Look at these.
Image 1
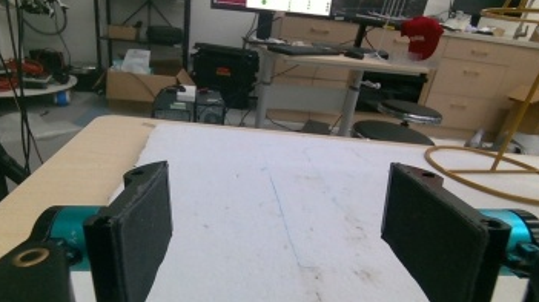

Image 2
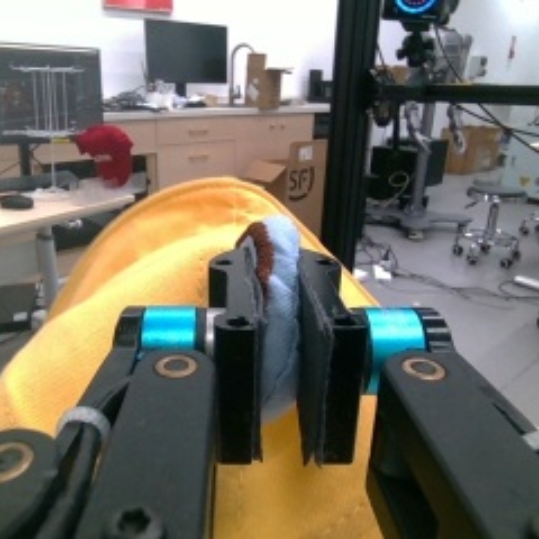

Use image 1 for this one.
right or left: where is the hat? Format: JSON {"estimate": "right"}
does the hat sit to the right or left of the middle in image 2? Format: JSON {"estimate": "left"}
